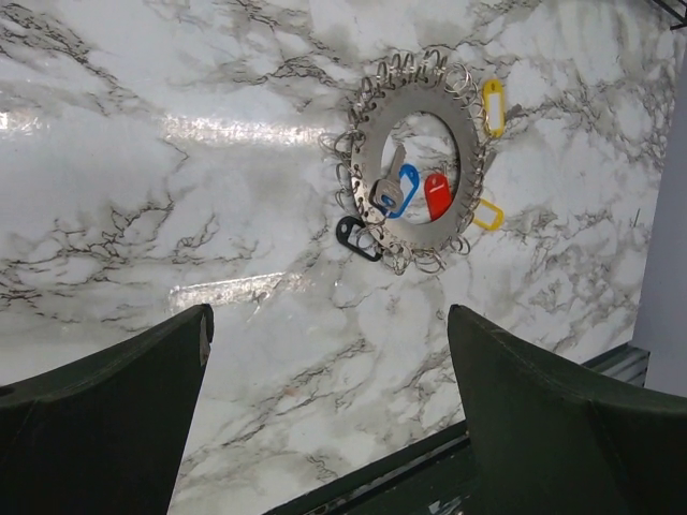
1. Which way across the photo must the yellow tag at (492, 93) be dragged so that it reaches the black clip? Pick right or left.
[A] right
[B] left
[B]
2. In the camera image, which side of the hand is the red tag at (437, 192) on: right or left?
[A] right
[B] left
[A]
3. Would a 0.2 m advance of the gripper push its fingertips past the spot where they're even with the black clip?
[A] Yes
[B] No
[A]
